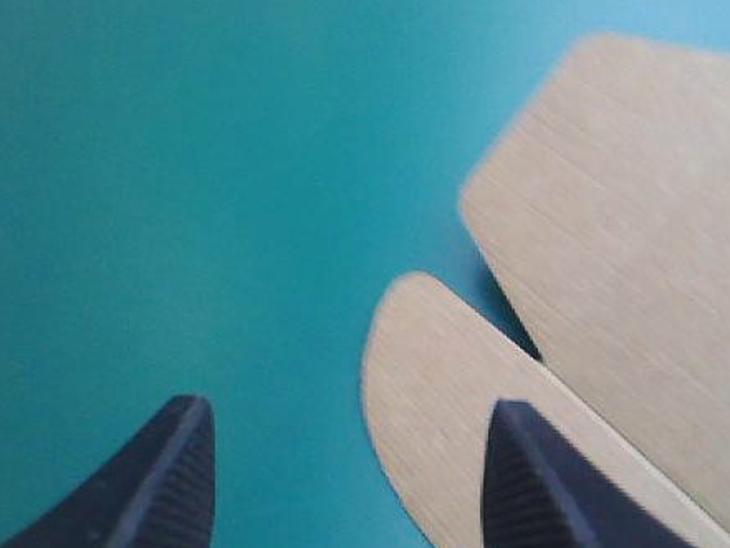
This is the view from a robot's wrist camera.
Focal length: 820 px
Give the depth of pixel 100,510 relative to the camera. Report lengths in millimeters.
86 mm.
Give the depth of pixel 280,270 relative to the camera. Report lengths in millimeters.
455 mm.
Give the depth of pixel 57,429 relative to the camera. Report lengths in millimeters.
423 mm.
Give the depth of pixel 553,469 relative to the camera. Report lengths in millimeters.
98 mm.
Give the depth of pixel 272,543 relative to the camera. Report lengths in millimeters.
374 mm.
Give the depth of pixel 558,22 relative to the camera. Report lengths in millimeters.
526 mm.
